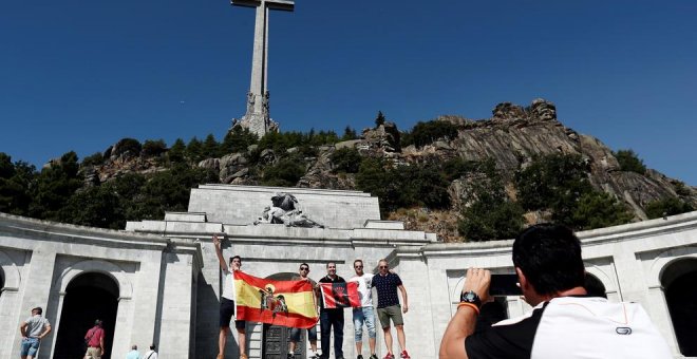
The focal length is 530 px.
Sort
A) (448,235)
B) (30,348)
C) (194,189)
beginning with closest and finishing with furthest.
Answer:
1. (30,348)
2. (194,189)
3. (448,235)

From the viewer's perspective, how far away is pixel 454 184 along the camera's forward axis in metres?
67.6

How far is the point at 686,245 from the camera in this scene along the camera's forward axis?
18.5 m

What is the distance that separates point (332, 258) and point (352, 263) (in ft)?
3.12

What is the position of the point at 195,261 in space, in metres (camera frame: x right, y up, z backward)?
(-6.17, -3.31, -21.50)

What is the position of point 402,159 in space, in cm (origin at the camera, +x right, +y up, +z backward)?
(811, 291, -7925)

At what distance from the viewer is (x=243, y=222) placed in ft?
91.7

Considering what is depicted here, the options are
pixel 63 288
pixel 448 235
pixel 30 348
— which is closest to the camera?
pixel 30 348

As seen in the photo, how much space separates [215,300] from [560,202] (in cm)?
4593

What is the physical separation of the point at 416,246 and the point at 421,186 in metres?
39.5

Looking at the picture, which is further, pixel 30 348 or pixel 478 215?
pixel 478 215

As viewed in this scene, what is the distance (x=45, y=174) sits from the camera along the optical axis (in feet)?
183

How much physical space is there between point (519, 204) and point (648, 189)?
2696 cm

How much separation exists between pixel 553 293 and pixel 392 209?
57.9 m

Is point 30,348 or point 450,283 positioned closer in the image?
point 30,348

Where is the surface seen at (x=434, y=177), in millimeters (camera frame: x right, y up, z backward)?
(10235, 188, -63188)

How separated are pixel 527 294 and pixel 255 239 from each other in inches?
866

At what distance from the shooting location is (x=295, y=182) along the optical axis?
67.3 meters

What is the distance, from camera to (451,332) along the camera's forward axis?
9.65 ft

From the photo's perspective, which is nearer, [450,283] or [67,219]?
[450,283]

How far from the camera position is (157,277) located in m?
19.8

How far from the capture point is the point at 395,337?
2036 cm

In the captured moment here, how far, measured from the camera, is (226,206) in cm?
2855
